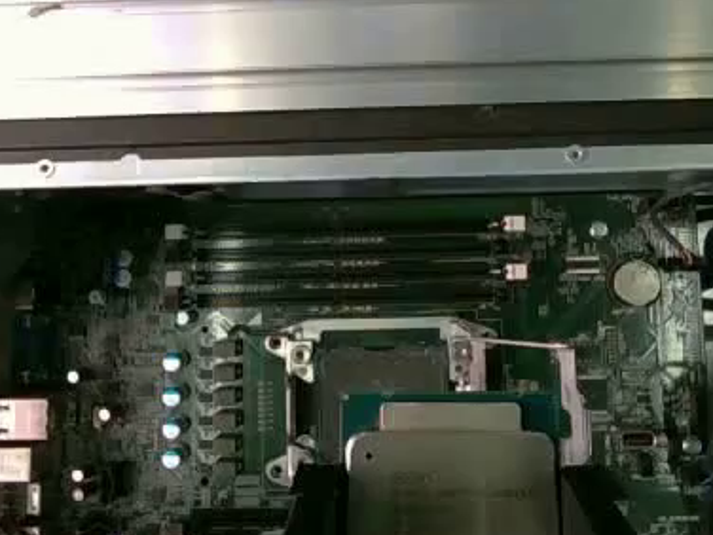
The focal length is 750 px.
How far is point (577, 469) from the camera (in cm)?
14.7
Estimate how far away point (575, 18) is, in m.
0.37
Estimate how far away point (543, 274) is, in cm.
33.5
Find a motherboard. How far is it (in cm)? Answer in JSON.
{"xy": [201, 338], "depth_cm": 33.6}
